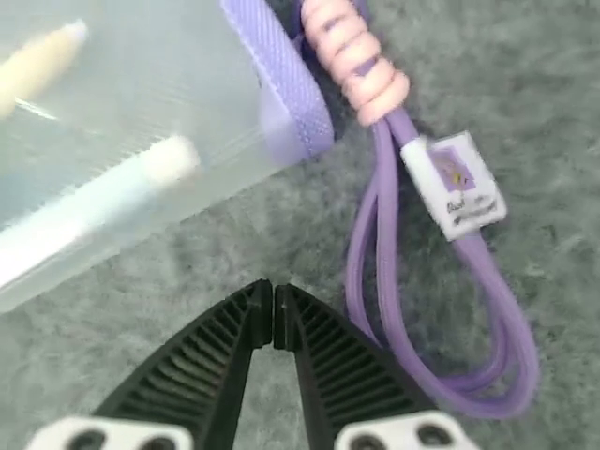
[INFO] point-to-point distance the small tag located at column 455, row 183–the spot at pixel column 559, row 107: 4.7 cm
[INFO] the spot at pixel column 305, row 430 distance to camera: 13.1 cm
